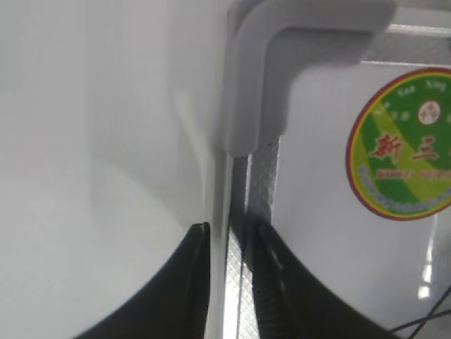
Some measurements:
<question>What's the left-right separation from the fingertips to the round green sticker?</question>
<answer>Close to 0.060 meters right.</answer>
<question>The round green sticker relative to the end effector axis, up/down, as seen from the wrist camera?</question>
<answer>Offset is 0.036 meters up.</answer>
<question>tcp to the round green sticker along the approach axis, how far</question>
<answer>0.017 meters more.</answer>
